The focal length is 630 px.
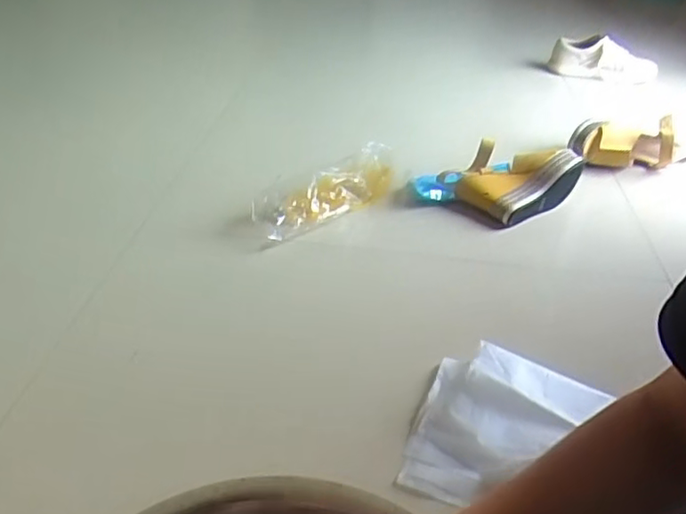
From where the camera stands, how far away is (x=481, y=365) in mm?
734

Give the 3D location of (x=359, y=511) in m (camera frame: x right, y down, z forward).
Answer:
(0.013, 0.197, 0.486)

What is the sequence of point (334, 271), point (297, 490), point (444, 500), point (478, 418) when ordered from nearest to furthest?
point (297, 490) → point (444, 500) → point (478, 418) → point (334, 271)

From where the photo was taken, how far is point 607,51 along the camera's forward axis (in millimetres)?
1718

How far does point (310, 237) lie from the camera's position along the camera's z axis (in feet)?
3.338

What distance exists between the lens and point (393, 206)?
3.756ft

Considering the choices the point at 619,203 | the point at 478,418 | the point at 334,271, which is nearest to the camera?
the point at 478,418

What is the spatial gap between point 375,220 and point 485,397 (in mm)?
465

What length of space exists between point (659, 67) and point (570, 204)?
38.82 inches

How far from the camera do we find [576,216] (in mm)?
1151

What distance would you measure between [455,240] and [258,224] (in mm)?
334

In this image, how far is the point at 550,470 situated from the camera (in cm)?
38.7

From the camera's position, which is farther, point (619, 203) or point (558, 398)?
point (619, 203)

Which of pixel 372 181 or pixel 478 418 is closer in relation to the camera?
pixel 478 418

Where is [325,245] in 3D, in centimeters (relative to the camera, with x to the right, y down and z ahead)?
(-2.9, -1.8, 101.9)

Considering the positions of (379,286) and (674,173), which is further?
(674,173)

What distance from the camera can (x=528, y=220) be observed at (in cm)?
109.0

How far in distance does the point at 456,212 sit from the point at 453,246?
96 millimetres

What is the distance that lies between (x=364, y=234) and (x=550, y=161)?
35.2 cm

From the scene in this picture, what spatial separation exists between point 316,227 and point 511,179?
0.350m

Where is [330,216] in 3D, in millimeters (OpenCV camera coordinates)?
(-21, -68, 1059)

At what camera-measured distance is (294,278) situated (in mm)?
1048
